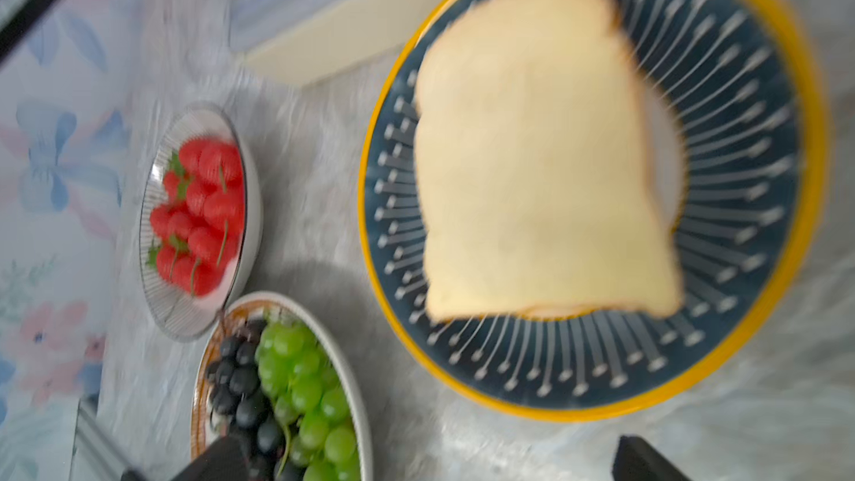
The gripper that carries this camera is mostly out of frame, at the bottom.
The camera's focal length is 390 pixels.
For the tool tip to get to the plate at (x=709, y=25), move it 107 mm to the right, 89 mm up and 112 mm forward.
